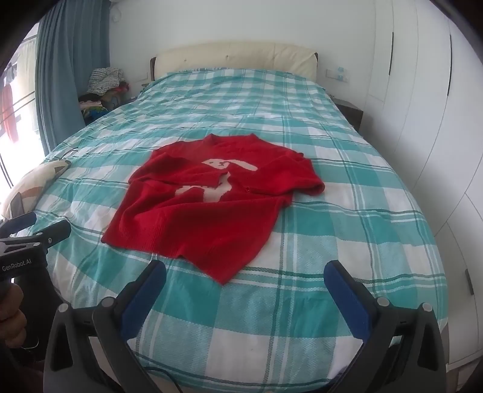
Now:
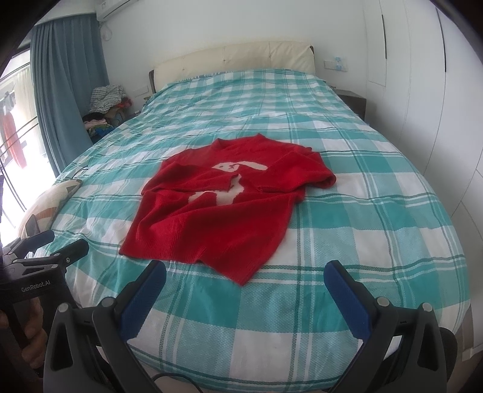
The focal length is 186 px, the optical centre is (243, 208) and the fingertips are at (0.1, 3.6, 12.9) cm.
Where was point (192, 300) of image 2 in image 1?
[171, 295]
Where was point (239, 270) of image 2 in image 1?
[220, 269]
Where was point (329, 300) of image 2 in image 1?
[308, 305]
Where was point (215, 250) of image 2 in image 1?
[198, 247]
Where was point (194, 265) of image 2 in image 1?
[176, 260]
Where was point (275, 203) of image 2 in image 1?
[261, 205]
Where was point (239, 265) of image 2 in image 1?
[221, 264]
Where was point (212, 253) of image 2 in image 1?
[195, 250]
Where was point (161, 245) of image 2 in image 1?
[144, 237]
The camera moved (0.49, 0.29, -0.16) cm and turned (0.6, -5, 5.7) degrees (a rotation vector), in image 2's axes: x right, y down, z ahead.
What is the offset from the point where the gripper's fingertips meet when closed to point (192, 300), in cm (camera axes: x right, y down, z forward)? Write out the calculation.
Match in image 1: (171, 295)
Lens distortion: too large to triangulate
Depth by eye ≈ 23.8 cm
Right of the camera ≈ -7.4 cm
Down from the camera ≈ 13.3 cm
Offset = (right, down, depth) − fingertips = (-7.4, 13.3, 23.8) − (0.1, 3.6, 12.9) = (-7.5, 9.7, 10.9) cm
Would the fingertips close on that exact spot? no
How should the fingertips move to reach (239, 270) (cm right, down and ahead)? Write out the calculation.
Match in image 1: (220, 269)
Lens distortion: small
With the camera's turn undone = (220, 269) rotated by (-0.6, 5, -5.7) degrees = (243, 272)
Disparity in x = 243 − 239 = 4 px, too small to triangulate
Depth by eye ≈ 25.7 cm
Right of the camera ≈ -0.7 cm
Down from the camera ≈ 9.0 cm
Offset = (right, down, depth) − fingertips = (-0.7, 9.0, 25.7) − (0.1, 3.6, 12.9) = (-0.8, 5.4, 12.8) cm
Would the fingertips close on that exact spot? no
